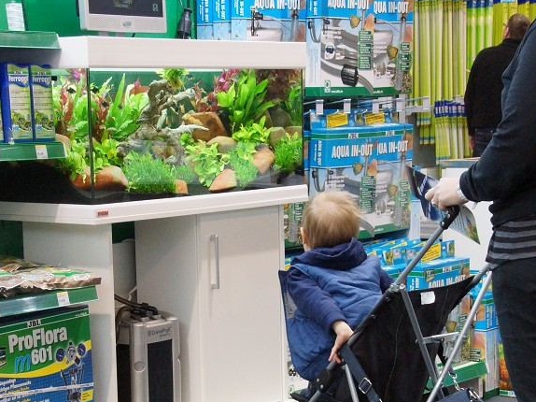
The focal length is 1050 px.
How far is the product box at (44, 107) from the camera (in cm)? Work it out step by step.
Opposite edges: (40, 65), (44, 141)
True span: about 26.4 cm
Span in the image = sqrt((44 - 40)^2 + (141 - 65)^2) = 76 px
Depth = focal length * true span / span in the image = 1050 * 26.4 / 76 = 364.7 cm
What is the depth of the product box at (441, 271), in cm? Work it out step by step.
Opposite edges: (407, 277), (469, 268)
True span: about 31.0 cm
Span in the image = sqrt((469 - 407)^2 + (277 - 268)^2) = 63 px
Depth = focal length * true span / span in the image = 1050 * 31.0 / 63 = 516.7 cm
